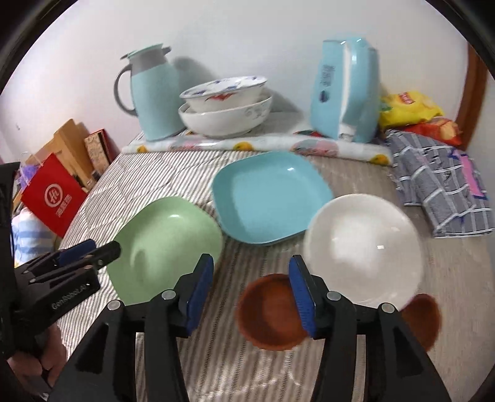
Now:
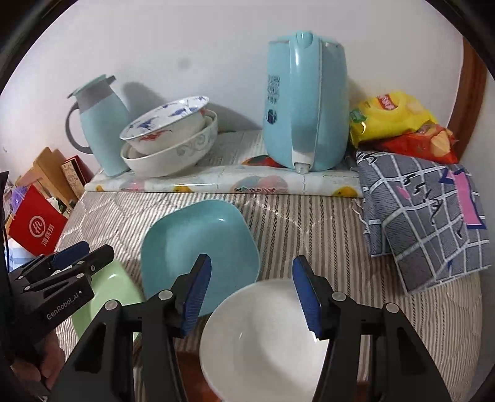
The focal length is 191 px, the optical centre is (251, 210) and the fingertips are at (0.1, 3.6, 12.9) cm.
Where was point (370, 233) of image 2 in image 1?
[402, 189]
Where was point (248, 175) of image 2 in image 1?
[306, 139]
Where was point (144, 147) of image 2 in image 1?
[210, 106]
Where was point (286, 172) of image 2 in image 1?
[335, 140]
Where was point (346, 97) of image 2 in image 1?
[379, 89]
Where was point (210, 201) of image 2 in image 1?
[279, 152]
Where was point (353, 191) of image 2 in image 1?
[385, 158]
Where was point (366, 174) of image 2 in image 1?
[396, 144]
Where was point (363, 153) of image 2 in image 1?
[392, 130]
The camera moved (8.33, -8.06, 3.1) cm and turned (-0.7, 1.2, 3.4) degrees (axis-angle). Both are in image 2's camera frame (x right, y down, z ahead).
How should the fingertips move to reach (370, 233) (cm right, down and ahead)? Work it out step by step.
Match in image 1: (402, 189)
Lens distortion: too large to triangulate
Depth: about 20.0 cm
Right of the camera: about 14.6 cm
Down from the camera: about 2.9 cm
From the fingertips = (right, down, depth) - fingertips = (14.6, 2.9, 20.0) - (0.1, 3.6, 12.9) = (14.5, -0.7, 7.1) cm
Would closing now pinch that exact spot? no
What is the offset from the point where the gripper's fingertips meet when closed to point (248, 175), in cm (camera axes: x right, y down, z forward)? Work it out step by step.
Match in image 1: (306, 139)
Lens distortion: too large to triangulate
Depth: about 26.9 cm
Right of the camera = (x - centre x) * depth / focal length = (248 - 251) * 26.9 / 191 = -0.4 cm
Down from the camera = (y - centre y) * depth / focal length = (175 - 210) * 26.9 / 191 = -4.9 cm
From the fingertips = (right, down, depth) - fingertips = (-0.4, -4.9, 26.9) - (0.1, 3.6, 12.9) = (-0.5, -8.5, 14.0) cm
Would closing now pinch that exact spot? no
